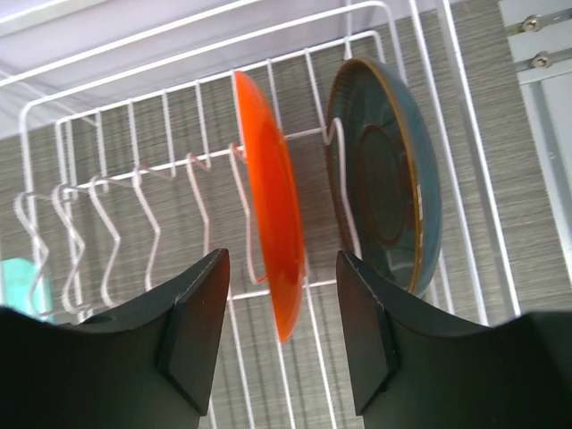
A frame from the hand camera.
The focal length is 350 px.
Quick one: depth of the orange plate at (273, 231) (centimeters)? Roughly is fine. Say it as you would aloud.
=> thirteen centimetres
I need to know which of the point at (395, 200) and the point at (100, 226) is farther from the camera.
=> the point at (100, 226)
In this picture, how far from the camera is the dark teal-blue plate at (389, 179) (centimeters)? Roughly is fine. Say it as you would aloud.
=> eighteen centimetres
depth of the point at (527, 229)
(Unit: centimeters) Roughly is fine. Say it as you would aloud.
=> twenty-five centimetres
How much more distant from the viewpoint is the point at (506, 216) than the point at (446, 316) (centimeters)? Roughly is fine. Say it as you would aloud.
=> seventeen centimetres
